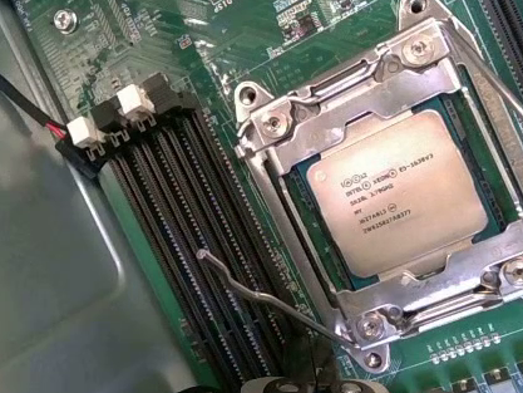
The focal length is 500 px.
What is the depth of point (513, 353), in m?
0.150
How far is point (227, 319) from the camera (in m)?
0.170
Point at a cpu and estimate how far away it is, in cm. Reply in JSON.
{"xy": [401, 197], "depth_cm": 14.3}
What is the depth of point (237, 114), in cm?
15.8
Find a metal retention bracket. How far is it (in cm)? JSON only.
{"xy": [418, 87], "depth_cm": 13.8}
